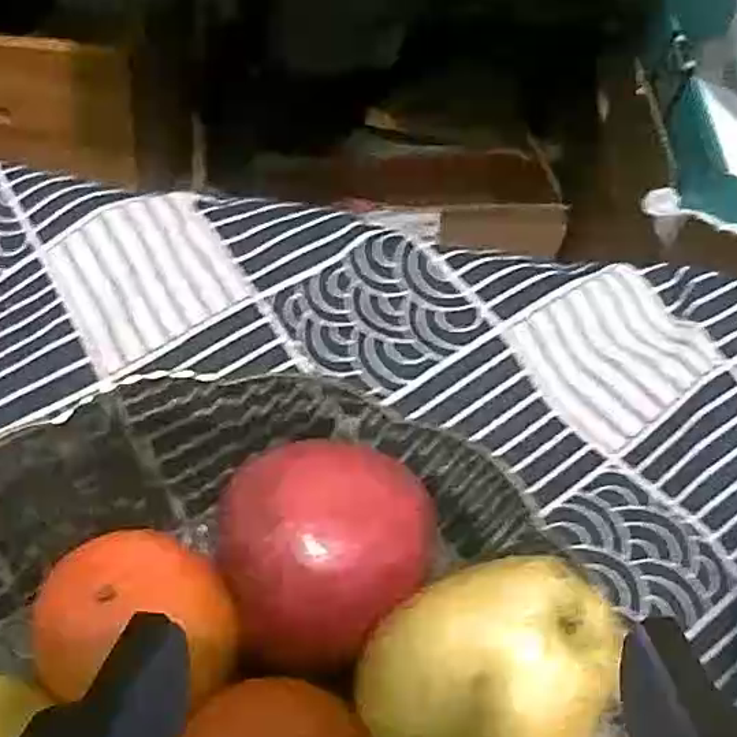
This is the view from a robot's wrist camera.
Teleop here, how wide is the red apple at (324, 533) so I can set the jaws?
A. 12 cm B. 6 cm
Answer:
B
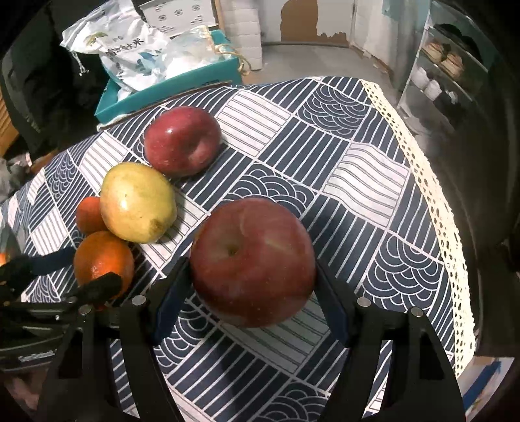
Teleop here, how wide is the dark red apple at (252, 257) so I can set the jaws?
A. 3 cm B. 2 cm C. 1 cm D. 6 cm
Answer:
D
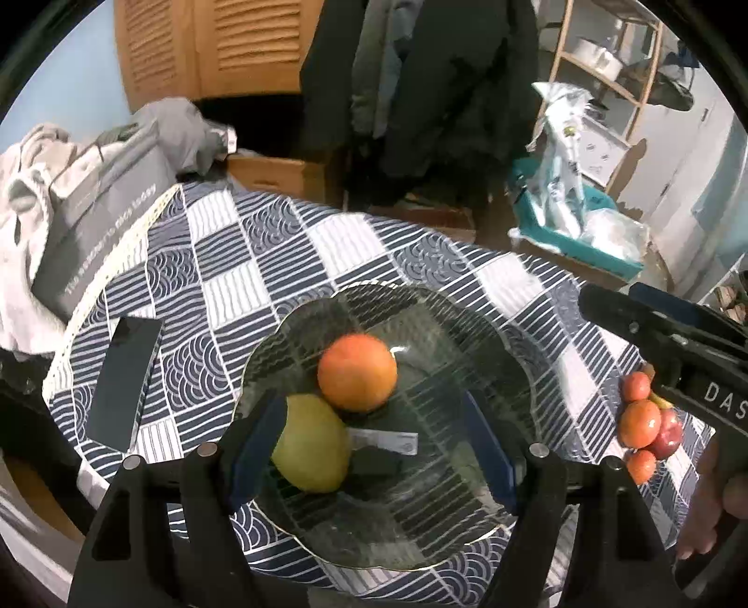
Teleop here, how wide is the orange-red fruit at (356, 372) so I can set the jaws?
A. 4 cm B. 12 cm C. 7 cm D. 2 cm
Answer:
C
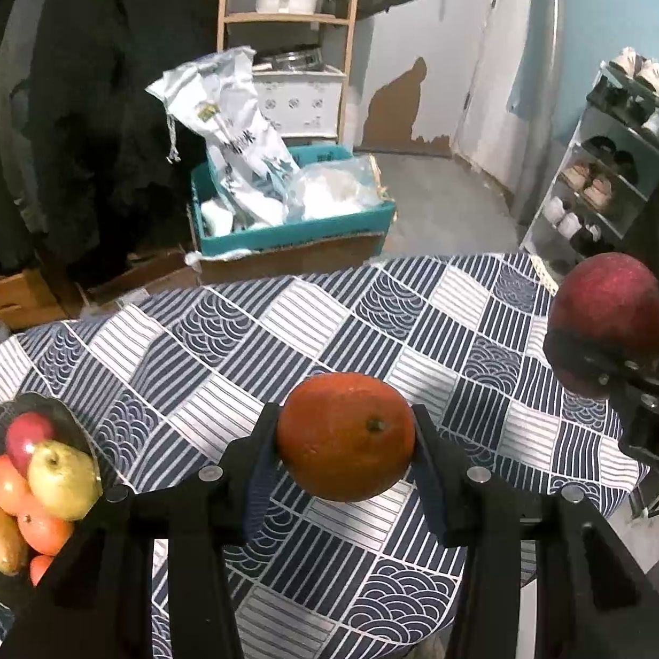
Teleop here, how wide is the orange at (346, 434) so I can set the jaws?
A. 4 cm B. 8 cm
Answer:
A
